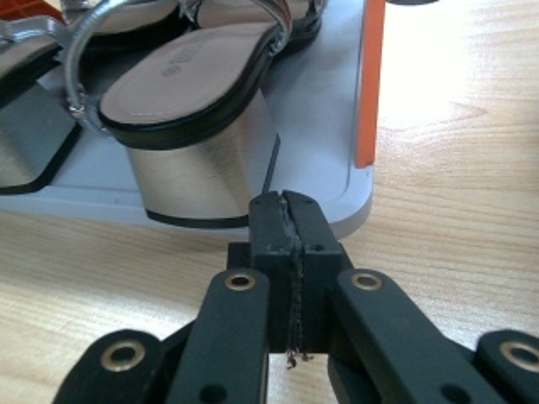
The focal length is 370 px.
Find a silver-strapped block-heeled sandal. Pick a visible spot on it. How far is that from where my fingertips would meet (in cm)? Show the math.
Where the fingertips would meet: at (278, 221), depth: about 11.2 cm
Silver-strapped block-heeled sandal: at (181, 110), depth: about 11.4 cm
Ahead = object depth - fingertip depth = 11.4 - 11.2 = 0.2 cm
Right of the fingertips: about -3.0 cm
Down from the fingertips: about -3.4 cm
Total distance = sqrt(ahead^2 + right^2 + down^2) = sqrt(0.2^2 + (-3.0)^2 + (-3.4)^2) = 4.5 cm
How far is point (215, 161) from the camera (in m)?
0.126
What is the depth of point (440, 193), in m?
0.150
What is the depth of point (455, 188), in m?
0.150
